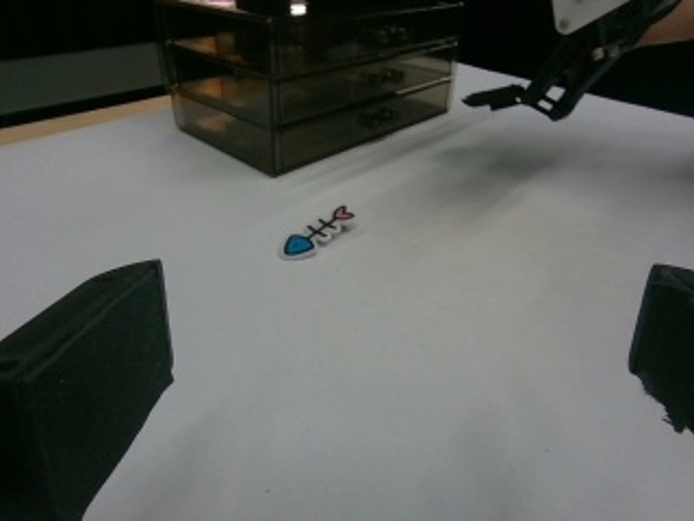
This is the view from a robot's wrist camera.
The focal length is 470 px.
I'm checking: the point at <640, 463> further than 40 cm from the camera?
no
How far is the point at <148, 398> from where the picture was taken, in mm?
80
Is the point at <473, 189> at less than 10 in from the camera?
no
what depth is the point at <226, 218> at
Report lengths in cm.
29.6
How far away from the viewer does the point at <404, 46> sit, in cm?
39.0
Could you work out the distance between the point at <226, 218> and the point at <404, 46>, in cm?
21.6
